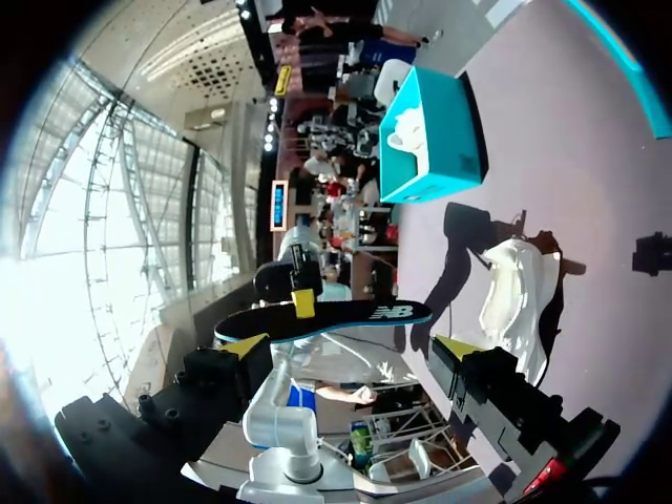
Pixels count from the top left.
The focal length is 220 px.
Input: does point x=311, y=415 exceed 0.3m in distance from the camera
Return JSON.
Output: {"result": true}
Input: Give me the depth of the shoe at pixel x=516, y=293. [metres] Return JSON.
Output: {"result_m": 0.26}
Input: Kindly provide the distance between point x=212, y=256 and the shoe at pixel x=516, y=293. [metres] Return JSON.
Output: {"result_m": 6.70}
Input: I need to know: is point x=212, y=256 nearer the camera than point x=165, y=224 is? Return JSON.
Output: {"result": false}
Input: Checking: how far is point x=408, y=275 from my camera right now? [metres] Return JSON.
Output: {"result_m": 0.87}
Input: How far off is point x=211, y=160 from whoever took this picture? [metres] Return JSON.
Output: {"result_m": 4.91}
